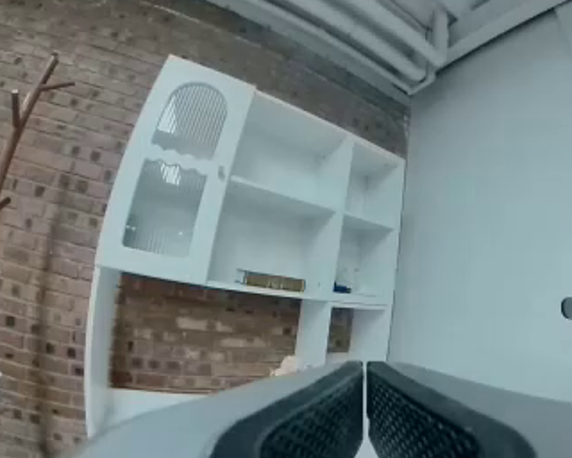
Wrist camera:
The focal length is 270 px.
<question>How far is point column 236, row 322 from me, looking through this camera? In cm, please. A rough figure will do. Leave out the unit.</question>
<answer>109</answer>
<question>Order point column 395, row 86 and point column 483, row 81 by distance to the camera: which is closest?</question>
<answer>point column 483, row 81</answer>
<question>How far into the scene is point column 227, row 373, counting from the camera? In cm, please. A rough figure will do. Leave out the unit.</question>
<answer>104</answer>
<question>Can you tell how far point column 113, row 312 is from the camera? In cm, please. A rough figure will do. Leave out the unit.</question>
<answer>93</answer>
<question>200 cm: is point column 251, row 210 farther than that from the camera?</question>
<answer>no</answer>
<question>What is the distance between the camera and point column 549, row 138? In cm, please. A rough figure will do. Leave out the unit.</question>
<answer>76</answer>
<question>Can you measure point column 549, row 138 to point column 236, row 322? In cm, please. A rough figure will do. Leave out the unit.</question>
<answer>154</answer>
